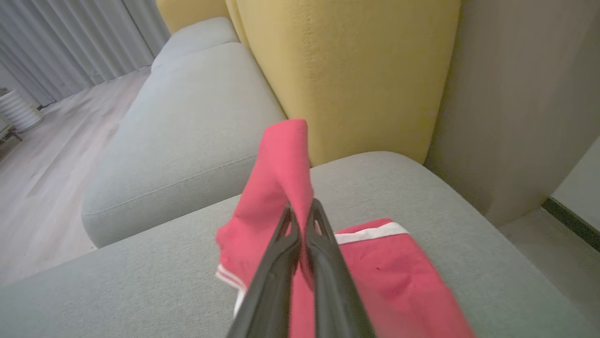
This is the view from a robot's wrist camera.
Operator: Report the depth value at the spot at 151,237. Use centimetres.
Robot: The depth is 36.2 cm.
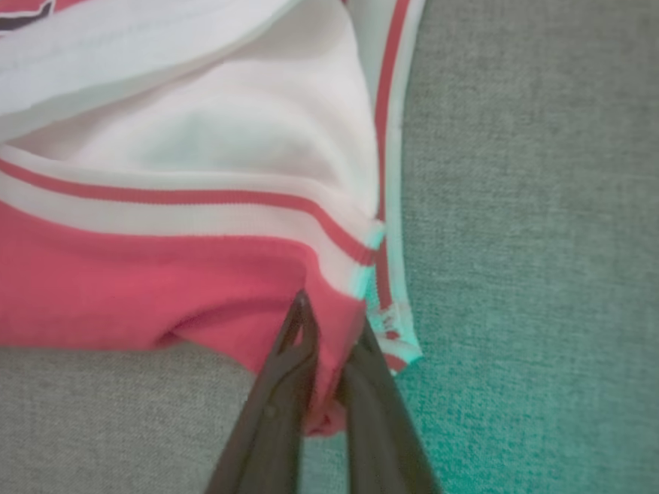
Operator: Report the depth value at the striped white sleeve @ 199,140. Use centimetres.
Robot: The depth is 9.3 cm.
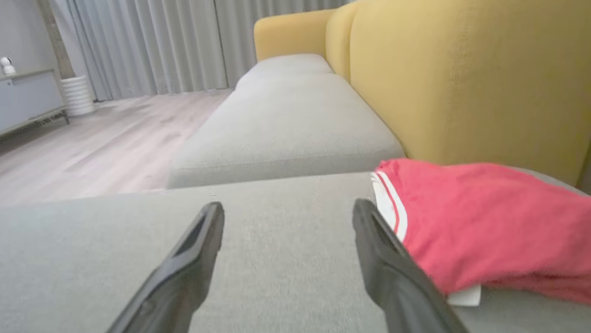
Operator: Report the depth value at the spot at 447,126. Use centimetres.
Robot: The depth is 62.6 cm.
